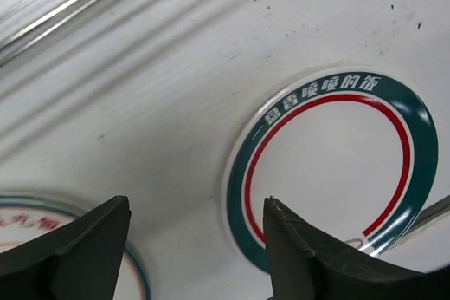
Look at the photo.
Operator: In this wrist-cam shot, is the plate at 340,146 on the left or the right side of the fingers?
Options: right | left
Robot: right
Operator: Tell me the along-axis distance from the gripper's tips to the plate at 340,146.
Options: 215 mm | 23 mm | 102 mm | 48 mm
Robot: 102 mm
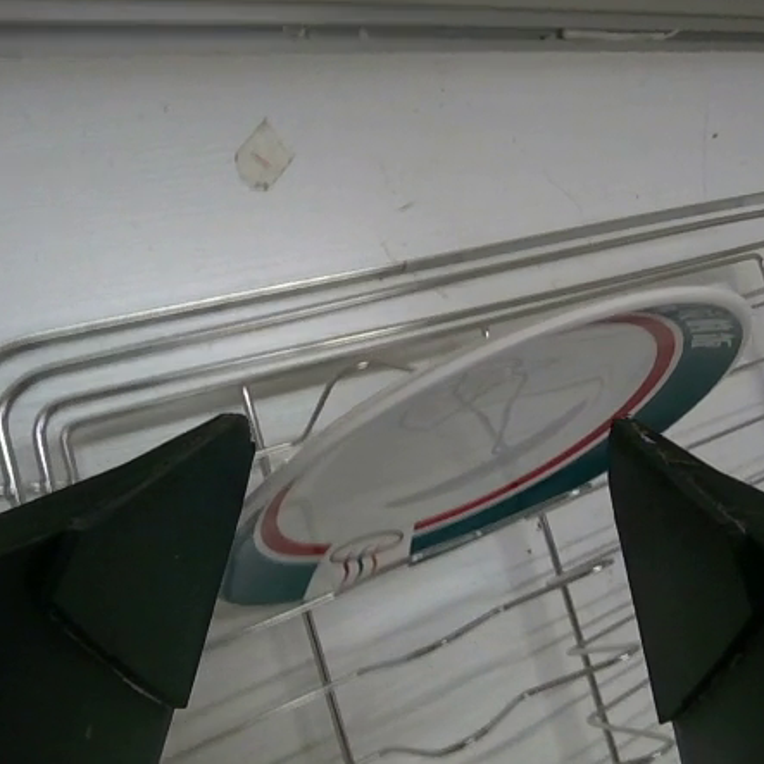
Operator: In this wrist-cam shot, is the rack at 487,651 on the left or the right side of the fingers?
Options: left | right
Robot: right
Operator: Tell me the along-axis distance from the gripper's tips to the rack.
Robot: 8 mm
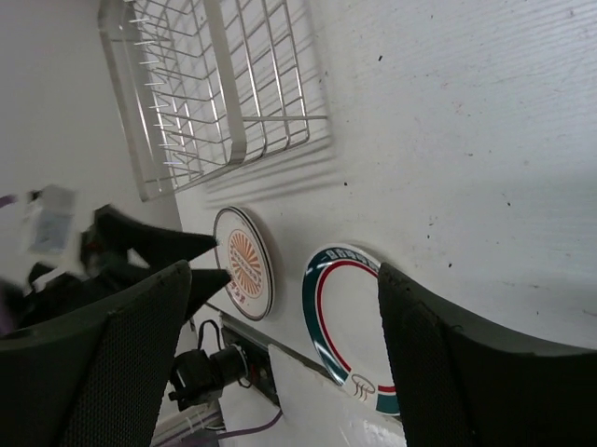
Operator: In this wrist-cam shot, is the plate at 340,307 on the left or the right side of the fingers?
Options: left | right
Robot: right
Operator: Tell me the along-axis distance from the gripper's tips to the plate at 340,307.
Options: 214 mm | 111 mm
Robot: 111 mm
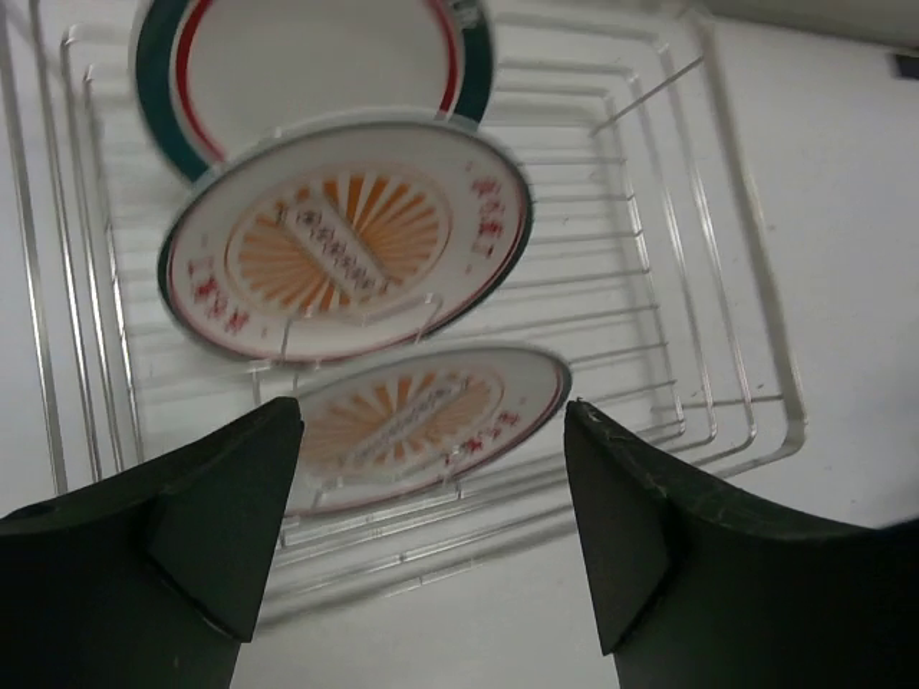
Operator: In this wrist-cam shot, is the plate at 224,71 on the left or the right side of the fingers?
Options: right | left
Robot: left
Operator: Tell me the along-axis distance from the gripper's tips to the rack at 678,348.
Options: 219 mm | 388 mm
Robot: 219 mm
